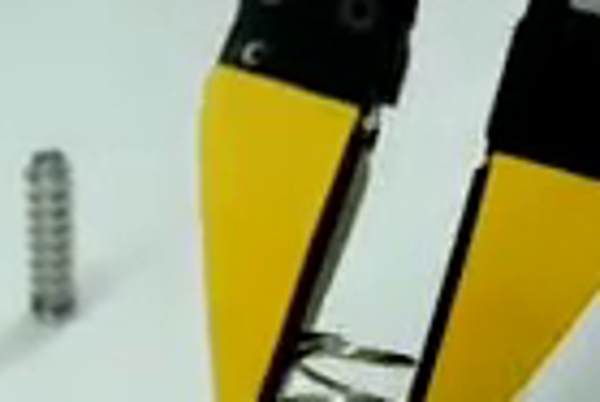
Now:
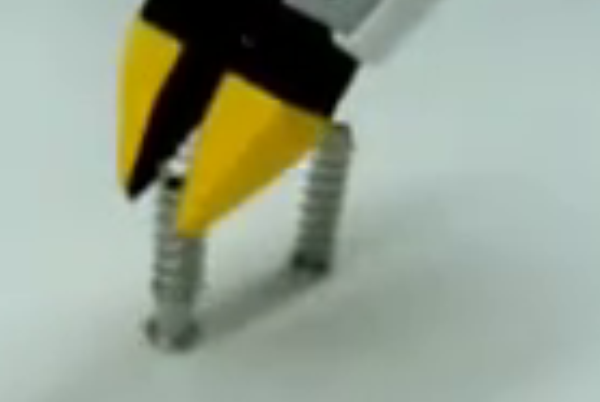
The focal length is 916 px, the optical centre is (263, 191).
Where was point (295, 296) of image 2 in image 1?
[38, 345]
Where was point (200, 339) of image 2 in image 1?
out of view
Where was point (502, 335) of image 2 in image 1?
hidden
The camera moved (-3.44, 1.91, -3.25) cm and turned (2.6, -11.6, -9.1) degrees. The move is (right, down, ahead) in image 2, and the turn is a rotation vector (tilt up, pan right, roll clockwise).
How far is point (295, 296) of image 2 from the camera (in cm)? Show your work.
Same point in image 1: (38, 345)
Lens distortion: too large to triangulate
Depth by eye ≈ 33.0 cm
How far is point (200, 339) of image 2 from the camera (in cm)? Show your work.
Same point in image 1: out of view, so can't triangulate
Depth by eye ≈ 29.5 cm
